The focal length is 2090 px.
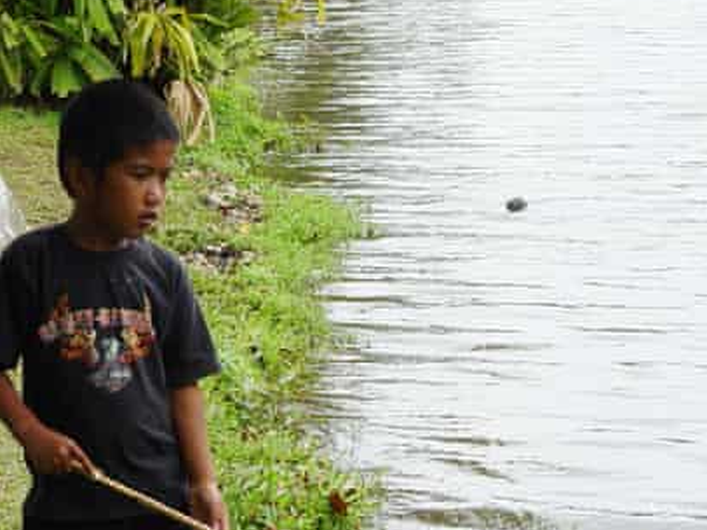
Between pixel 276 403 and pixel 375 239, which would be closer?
pixel 276 403

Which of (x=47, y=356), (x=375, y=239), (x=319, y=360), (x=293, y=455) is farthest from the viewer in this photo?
(x=375, y=239)

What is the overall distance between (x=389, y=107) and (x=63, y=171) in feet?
39.4

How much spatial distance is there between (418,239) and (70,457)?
759cm

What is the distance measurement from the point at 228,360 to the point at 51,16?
4.73 metres

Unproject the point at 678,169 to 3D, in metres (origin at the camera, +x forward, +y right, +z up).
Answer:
(13.25, 2.02, 0.59)

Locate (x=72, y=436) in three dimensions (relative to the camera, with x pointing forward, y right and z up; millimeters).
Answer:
(3698, -499, -305)

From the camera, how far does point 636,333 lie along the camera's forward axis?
30.7 feet

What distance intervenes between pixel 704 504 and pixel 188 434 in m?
3.80

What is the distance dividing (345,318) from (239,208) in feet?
6.54

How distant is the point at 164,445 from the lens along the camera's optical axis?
374cm

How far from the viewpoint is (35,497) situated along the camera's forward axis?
3682 millimetres

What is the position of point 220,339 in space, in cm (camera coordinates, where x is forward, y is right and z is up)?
(832, -53, -30)

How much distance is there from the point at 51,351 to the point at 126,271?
194mm

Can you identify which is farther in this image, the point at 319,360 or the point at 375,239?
the point at 375,239

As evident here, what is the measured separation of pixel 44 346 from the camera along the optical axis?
367cm

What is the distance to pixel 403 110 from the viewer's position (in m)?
15.5

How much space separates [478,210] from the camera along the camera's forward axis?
1193 cm

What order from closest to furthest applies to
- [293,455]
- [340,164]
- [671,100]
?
[293,455]
[340,164]
[671,100]

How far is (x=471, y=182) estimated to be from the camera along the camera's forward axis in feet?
41.8

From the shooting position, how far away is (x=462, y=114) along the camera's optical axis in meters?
15.3

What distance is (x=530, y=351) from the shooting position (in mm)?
9035
